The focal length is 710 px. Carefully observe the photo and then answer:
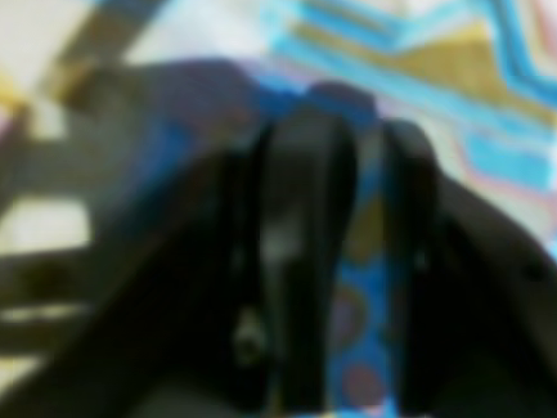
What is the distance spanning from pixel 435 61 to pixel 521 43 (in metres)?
0.015

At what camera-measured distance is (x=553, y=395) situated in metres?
0.064

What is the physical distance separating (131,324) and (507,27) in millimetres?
74

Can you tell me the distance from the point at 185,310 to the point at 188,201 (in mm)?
38

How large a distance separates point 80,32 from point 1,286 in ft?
0.144

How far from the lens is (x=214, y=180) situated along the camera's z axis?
4.44 inches

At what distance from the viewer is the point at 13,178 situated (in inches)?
4.32

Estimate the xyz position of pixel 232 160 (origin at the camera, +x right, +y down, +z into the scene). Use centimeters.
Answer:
(-0.7, -0.8, 11.0)

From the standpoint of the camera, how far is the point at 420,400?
0.100 meters

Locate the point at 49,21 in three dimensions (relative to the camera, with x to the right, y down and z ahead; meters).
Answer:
(-0.031, -0.026, 0.100)

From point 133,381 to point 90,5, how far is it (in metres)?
0.055

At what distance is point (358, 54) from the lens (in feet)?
0.357

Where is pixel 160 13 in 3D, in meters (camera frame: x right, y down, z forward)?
(-0.016, -0.028, 0.102)

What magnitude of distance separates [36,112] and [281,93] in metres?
0.036

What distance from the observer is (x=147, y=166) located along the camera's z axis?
0.368ft

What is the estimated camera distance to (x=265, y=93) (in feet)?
0.360

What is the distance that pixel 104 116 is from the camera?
108mm

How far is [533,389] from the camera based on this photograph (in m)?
0.068
